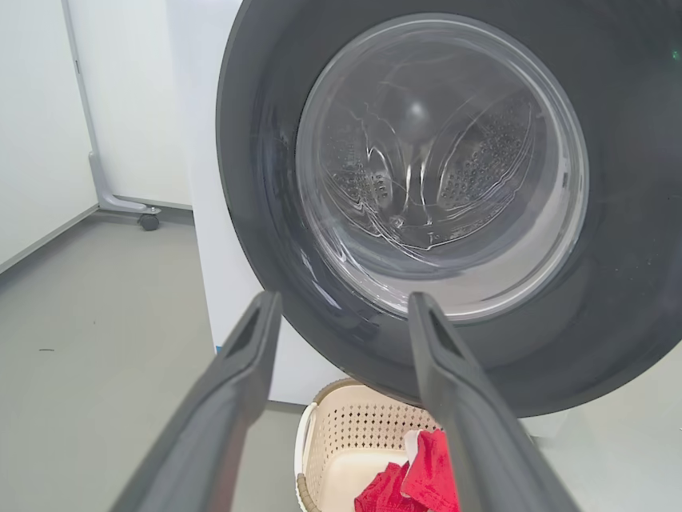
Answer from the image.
Of the spot at pixel (x=164, y=89) and the spot at pixel (x=89, y=186), the one farther from the camera is the spot at pixel (x=89, y=186).
Of the spot at pixel (x=157, y=54) and the spot at pixel (x=17, y=438), the one farther from the camera is the spot at pixel (x=157, y=54).
Of the spot at pixel (x=118, y=58) and the spot at pixel (x=40, y=500), the one farther from the camera is the spot at pixel (x=118, y=58).
The distance between the lens and the spot at pixel (x=63, y=493) is 0.449 m.
The estimated distance from the spot at pixel (x=118, y=58) to the spot at pixel (x=89, y=186) is 0.365 m.
Straight-line distance, the spot at pixel (x=63, y=493) to the spot at pixel (x=17, y=438): 0.106 m.
From the spot at pixel (x=157, y=54) to the spot at pixel (x=164, y=89) it is 0.076 m.
